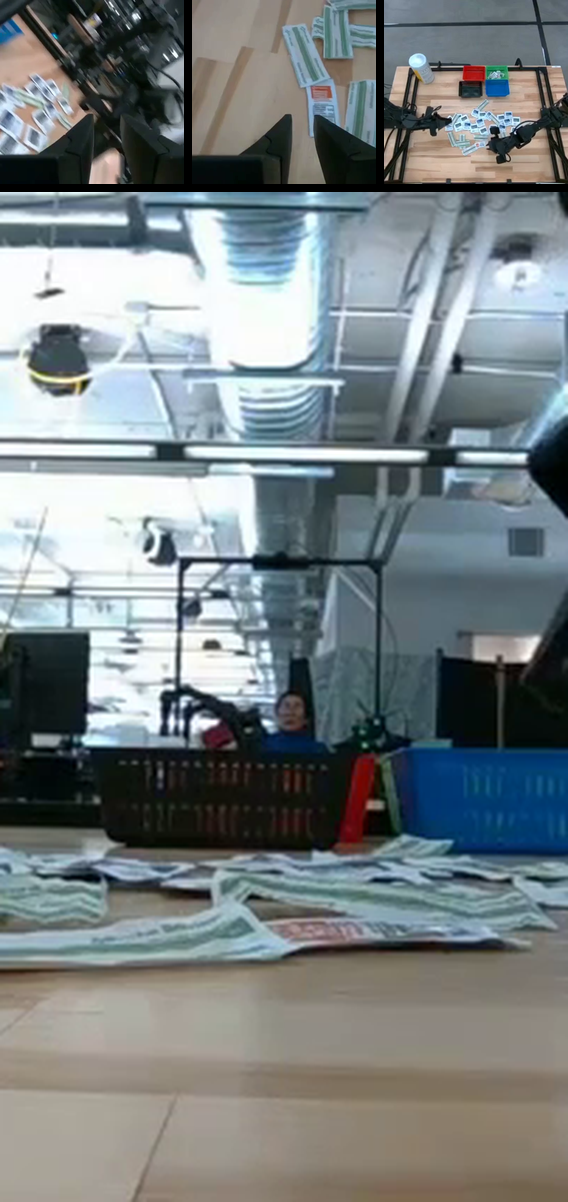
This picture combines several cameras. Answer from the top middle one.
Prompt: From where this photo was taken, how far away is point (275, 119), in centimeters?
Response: Roughly 16.5 centimeters.

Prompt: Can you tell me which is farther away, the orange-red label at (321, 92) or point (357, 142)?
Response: The orange-red label at (321, 92).

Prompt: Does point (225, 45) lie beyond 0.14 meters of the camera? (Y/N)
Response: Y.

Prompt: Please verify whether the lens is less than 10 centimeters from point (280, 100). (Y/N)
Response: N.

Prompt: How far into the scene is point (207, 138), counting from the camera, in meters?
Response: Roughly 0.156 meters.

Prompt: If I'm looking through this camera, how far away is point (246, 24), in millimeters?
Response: Roughly 216 millimeters.

